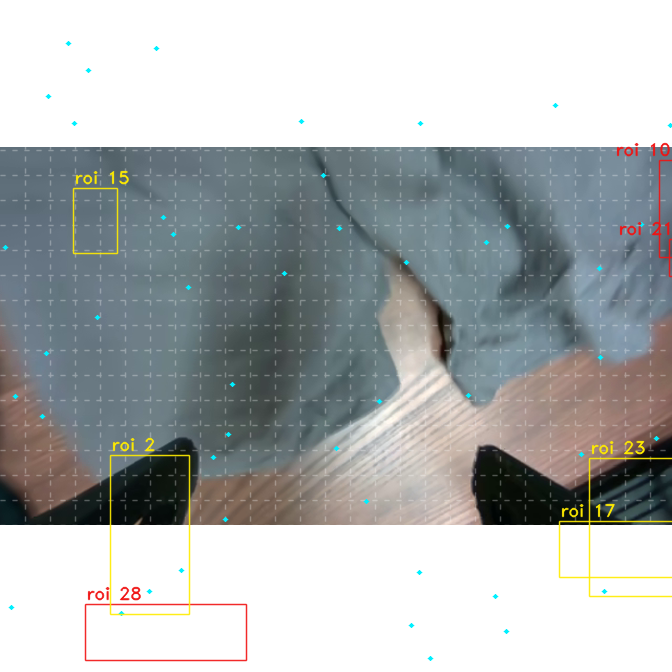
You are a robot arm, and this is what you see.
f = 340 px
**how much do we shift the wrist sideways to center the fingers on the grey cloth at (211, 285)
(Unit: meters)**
left: 0.089

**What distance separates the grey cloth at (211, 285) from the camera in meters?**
0.242

